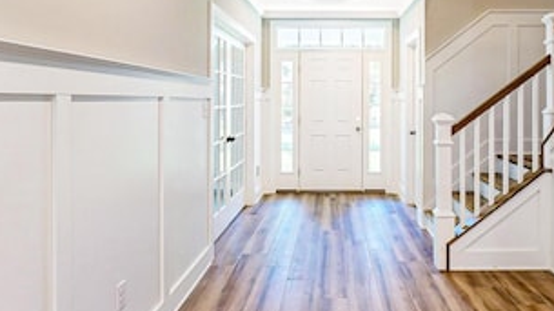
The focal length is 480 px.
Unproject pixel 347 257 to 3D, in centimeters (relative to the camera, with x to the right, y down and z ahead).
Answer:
(56, 76, 373)

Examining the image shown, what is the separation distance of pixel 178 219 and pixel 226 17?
72.5 inches

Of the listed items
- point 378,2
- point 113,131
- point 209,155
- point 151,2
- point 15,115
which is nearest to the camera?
point 15,115

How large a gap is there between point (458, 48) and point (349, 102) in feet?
6.20

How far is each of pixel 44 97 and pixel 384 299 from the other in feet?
7.23

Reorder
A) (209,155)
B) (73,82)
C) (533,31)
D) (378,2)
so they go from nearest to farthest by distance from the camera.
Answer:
(73,82) → (209,155) → (533,31) → (378,2)

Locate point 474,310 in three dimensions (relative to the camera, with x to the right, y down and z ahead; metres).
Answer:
(1.15, 0.87, 2.74)

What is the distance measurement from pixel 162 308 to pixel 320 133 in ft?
12.4

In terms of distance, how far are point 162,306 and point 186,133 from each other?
98 cm

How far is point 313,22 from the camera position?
5.90 m

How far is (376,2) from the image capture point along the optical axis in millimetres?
5296

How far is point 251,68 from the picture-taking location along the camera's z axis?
557cm

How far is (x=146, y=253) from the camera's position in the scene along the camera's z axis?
2482 millimetres

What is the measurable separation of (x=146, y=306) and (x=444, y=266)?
1.98 meters

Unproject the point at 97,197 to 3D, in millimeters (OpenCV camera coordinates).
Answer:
(-667, 144, 1963)

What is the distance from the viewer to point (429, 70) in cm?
443

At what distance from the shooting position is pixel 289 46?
20.0 ft

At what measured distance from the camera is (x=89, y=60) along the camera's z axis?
1.82m

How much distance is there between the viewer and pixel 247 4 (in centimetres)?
500

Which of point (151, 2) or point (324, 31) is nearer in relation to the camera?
point (151, 2)

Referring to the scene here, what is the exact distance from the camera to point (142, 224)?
243 cm
